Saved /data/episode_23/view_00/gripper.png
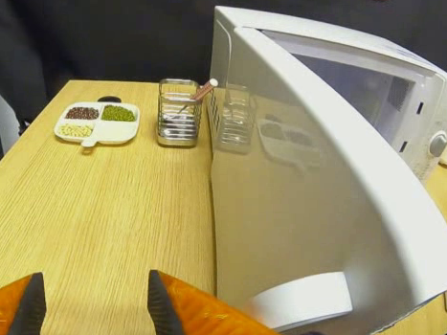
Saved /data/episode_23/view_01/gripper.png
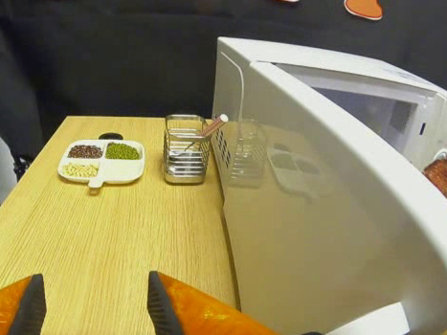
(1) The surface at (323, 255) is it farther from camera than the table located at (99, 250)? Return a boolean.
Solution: False
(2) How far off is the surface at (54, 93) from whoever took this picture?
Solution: 30.9 inches
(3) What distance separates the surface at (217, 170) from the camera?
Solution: 23.5 inches
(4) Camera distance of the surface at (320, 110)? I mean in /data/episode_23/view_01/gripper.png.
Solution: 8.6 inches
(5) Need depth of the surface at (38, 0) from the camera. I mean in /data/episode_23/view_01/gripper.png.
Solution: 23.3 inches
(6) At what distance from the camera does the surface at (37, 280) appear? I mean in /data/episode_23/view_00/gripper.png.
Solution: 4.5 inches
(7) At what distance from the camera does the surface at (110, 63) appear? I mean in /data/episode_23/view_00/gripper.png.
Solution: 31.8 inches
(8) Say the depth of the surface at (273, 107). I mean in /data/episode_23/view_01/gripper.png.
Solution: 11.5 inches
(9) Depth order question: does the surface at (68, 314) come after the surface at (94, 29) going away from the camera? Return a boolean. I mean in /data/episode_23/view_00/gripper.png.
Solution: False
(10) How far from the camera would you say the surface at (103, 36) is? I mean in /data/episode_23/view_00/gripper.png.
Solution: 29.3 inches
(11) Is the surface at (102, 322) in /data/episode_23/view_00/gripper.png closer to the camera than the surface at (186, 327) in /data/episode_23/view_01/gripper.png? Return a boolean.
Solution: False
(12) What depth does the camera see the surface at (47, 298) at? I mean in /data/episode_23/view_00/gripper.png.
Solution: 9.8 inches
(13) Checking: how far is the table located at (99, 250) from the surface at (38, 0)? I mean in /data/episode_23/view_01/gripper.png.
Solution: 29.3 inches
